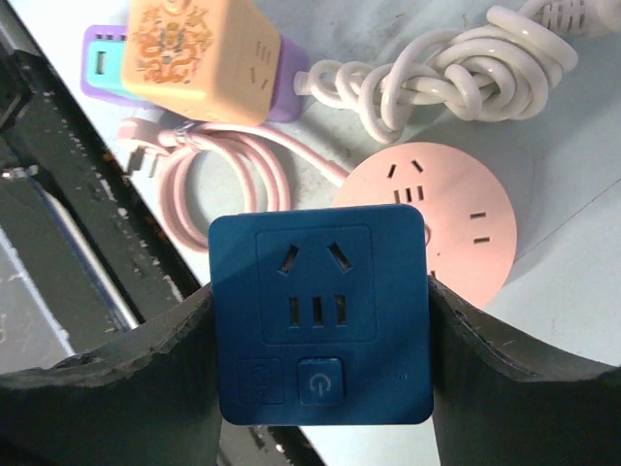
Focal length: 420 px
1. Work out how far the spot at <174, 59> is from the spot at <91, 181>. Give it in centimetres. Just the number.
19
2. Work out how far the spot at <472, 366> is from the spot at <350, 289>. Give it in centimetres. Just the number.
4
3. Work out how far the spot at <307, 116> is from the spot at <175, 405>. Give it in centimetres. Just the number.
21
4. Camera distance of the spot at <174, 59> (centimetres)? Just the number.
19
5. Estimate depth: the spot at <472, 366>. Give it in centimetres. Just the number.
8
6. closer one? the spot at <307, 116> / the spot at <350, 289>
spot at <350, 289>
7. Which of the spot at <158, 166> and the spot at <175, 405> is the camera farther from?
spot at <158, 166>
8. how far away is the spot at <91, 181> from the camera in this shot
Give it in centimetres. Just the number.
34
